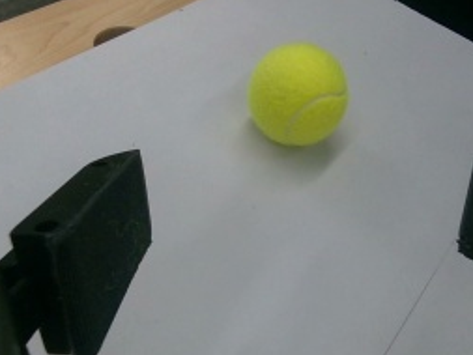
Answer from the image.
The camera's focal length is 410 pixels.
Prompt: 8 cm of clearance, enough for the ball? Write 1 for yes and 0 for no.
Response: 1

